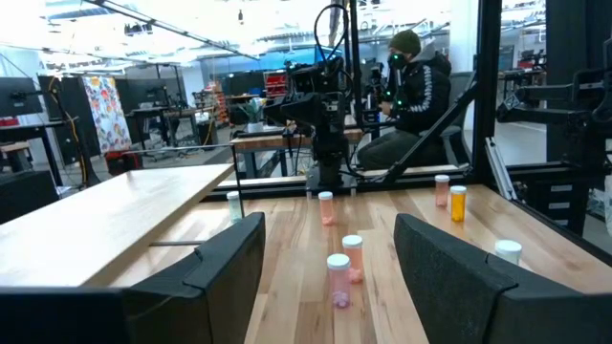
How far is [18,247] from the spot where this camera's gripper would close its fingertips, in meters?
0.304

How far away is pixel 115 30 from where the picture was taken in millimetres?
4196

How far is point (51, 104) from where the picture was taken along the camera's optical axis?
12.050ft

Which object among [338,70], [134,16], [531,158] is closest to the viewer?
[338,70]

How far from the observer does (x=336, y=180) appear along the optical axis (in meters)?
0.771

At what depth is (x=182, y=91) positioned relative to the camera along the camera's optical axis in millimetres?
4373

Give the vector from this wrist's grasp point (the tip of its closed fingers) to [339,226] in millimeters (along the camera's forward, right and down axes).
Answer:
(483, 51, 81)

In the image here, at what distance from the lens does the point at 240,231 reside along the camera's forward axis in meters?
0.087

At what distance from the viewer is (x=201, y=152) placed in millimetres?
4621

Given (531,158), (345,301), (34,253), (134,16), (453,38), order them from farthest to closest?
(134,16) → (453,38) → (531,158) → (345,301) → (34,253)

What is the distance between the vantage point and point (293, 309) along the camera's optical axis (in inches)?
14.95

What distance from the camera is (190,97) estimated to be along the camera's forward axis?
447.4cm

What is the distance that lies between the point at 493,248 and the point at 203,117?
4.339 meters

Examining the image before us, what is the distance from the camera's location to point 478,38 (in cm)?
66.0

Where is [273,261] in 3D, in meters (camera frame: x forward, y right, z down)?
(0.495, -0.056, 0.138)

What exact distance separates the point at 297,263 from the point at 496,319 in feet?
1.440

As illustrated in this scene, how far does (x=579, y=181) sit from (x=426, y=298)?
2.856ft

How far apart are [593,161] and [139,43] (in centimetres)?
500.5

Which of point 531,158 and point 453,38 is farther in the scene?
point 453,38

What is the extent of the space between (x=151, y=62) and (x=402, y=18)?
11.453 feet

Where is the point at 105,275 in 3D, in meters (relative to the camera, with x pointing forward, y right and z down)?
(0.225, -0.149, 0.074)

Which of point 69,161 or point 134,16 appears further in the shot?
point 134,16

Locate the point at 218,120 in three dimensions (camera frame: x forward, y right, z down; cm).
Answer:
(442.1, -127.9, -77.1)

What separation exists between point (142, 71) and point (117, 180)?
15.614ft

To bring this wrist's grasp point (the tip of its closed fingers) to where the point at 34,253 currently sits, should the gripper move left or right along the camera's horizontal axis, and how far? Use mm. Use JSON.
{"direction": "left", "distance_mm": 233}

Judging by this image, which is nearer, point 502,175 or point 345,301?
point 345,301

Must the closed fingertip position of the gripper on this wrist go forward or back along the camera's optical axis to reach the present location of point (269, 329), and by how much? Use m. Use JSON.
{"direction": "forward", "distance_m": 0.242}
